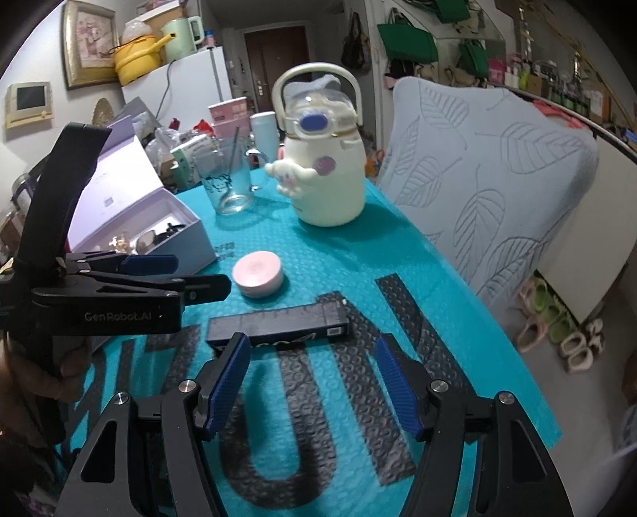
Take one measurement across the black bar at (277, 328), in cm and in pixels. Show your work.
Real size ≈ 2.8 cm
Edge pixels: (275, 309), (279, 343)
Apparent size = √((279 − 275)² + (343 − 309)²) = 34 px
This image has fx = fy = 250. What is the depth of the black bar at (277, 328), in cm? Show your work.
Depth = focal length × real size ÷ apparent size = 250 × 2.8 ÷ 34 = 20.6 cm
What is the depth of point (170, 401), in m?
0.064
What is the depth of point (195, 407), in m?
0.067
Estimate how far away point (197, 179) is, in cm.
49.3
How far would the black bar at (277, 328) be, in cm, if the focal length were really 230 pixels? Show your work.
Depth = focal length × real size ÷ apparent size = 230 × 2.8 ÷ 34 = 18.9 cm
